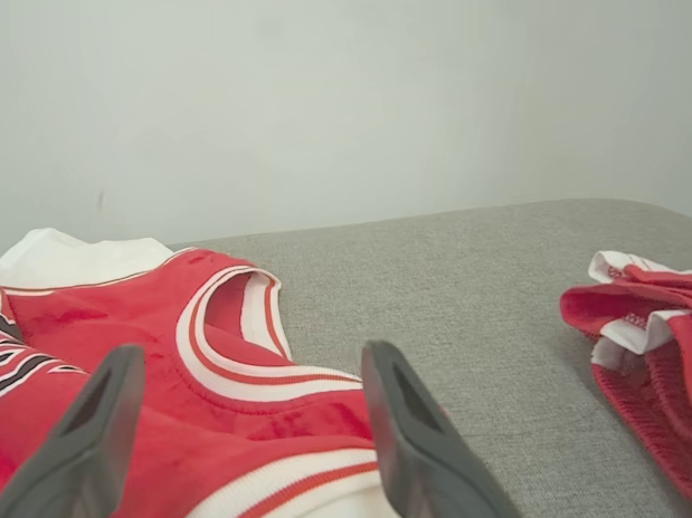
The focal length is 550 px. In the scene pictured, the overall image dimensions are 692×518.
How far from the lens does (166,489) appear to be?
13.5 cm

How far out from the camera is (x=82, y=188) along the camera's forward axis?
0.527 metres

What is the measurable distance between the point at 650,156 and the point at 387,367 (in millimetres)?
601

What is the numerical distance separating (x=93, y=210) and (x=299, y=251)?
0.273 meters

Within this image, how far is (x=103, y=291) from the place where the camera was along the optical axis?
0.313 meters

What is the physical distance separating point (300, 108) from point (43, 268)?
0.289 meters

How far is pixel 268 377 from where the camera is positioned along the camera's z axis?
0.214 meters

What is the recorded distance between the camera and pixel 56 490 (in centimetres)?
6.8

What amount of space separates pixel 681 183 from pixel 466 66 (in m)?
0.271

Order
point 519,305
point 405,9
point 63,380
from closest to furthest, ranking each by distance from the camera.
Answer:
point 63,380, point 519,305, point 405,9

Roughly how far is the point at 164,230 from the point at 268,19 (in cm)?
21.8

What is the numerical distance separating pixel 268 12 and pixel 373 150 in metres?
0.154

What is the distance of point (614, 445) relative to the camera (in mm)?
215

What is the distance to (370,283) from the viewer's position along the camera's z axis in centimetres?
33.2

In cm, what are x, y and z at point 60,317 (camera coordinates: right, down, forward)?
(-15.6, 3.1, 28.3)

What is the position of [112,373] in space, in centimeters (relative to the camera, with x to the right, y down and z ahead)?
(-4.2, 2.0, 9.3)

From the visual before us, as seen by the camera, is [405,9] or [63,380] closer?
[63,380]

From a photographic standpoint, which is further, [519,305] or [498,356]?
[519,305]

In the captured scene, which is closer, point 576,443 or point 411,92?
point 576,443

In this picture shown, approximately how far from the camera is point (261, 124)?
536 mm

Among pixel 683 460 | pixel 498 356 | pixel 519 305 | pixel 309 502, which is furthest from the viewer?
pixel 519 305

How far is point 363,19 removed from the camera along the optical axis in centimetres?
51.8

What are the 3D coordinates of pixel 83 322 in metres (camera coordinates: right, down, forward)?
(-0.142, 0.033, 0.281)
